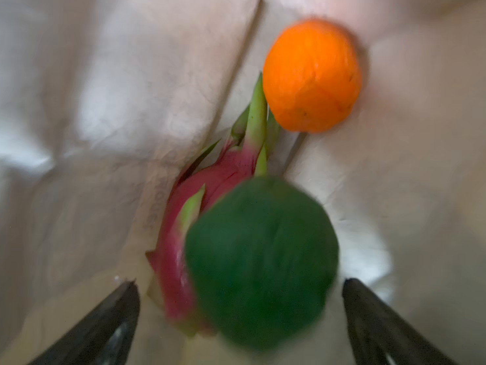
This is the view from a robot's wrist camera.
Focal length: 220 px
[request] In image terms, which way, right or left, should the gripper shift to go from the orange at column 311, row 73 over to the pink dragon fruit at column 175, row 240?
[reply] left
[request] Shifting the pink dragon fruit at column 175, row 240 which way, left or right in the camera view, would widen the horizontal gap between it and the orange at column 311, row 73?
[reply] left
